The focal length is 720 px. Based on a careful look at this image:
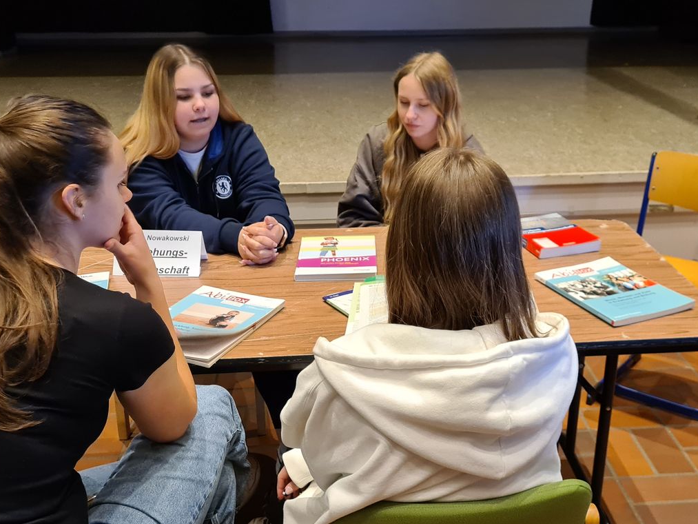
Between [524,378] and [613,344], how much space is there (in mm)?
594

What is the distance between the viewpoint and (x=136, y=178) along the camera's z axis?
2.27 metres

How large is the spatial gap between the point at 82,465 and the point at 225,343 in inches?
46.6

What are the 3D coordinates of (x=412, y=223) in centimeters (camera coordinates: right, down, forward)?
(10, -6, 109)

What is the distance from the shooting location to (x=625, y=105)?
4.55 m

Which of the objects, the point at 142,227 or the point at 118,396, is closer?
the point at 118,396

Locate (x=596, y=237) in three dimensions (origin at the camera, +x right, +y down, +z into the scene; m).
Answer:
(0.72, -0.07, 2.04)

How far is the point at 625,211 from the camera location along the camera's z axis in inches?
130

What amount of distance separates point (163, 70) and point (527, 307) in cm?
150

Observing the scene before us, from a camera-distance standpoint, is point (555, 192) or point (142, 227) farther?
point (555, 192)

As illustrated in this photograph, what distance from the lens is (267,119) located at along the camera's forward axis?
4.30 meters

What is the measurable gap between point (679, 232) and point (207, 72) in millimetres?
2270

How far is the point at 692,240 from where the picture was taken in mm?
3278

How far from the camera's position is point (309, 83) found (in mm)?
5314

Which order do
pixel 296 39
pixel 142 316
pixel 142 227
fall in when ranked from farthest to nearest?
pixel 296 39 > pixel 142 227 > pixel 142 316

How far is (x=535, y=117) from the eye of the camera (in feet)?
14.0

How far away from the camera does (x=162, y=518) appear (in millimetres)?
1267

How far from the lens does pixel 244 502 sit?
1.94 metres

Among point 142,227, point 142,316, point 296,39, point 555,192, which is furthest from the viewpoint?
point 296,39

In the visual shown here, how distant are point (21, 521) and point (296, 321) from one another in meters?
0.72

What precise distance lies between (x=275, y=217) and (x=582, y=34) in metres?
6.42

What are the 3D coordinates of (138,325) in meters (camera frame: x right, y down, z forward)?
(-0.33, 0.10, 1.16)

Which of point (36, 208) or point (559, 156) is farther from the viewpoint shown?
point (559, 156)
